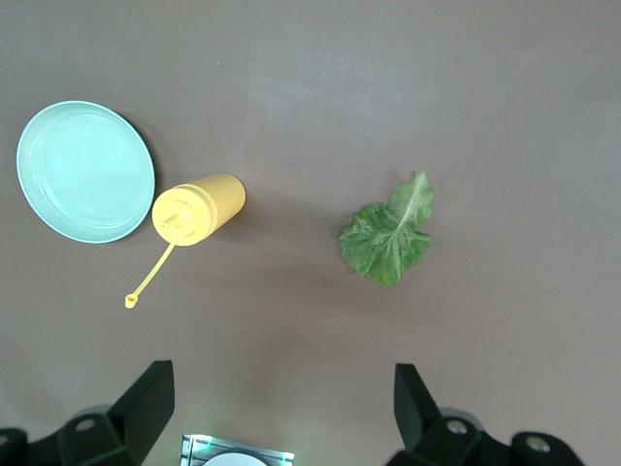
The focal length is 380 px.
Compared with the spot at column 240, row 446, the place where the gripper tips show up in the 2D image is higher.
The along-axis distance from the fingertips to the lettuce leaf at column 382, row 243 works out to 0.37 m.
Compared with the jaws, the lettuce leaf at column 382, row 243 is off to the right.
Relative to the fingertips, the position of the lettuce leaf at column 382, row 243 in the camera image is higher.
